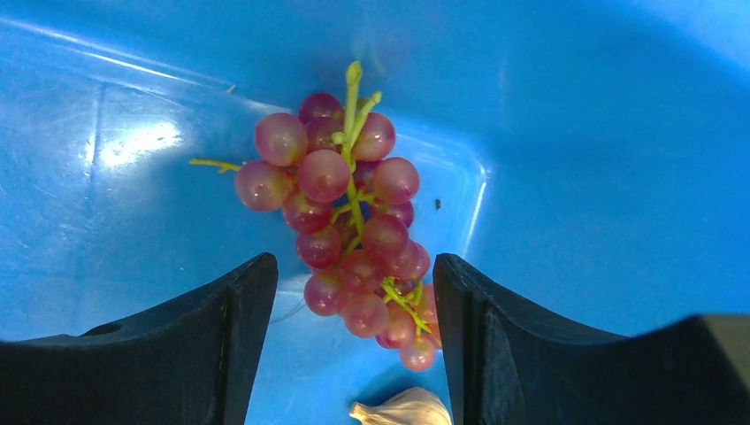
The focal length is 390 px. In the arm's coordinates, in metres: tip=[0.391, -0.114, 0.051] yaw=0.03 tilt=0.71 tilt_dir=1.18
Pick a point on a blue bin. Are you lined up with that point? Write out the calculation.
Blue bin: at (566, 105)
Where the gripper would land if it went straight down: (353, 259)
Offset right in the image ≈ 0.059 m
Offset up in the image ≈ 0.057 m
Image right, in the arm's axes = (cos(yaw), sin(yaw)) = (cos(0.03), sin(0.03)) = (1.000, 0.030)
Image up, in the arm's axes = (-sin(yaw), cos(yaw)) = (-0.030, 1.000)
Move = offset right × image right + offset up × image up = 0.059 × (1.000, 0.030) + 0.057 × (-0.030, 1.000) = (0.057, 0.059) m
New position = tip + move = (0.391, -0.114) + (0.057, 0.059) = (0.448, -0.055) m
Distance to move = √(0.057² + 0.059²) = 0.082 m
Lined up (within 0.02 m)? 0.082 ≥ 0.02, so no
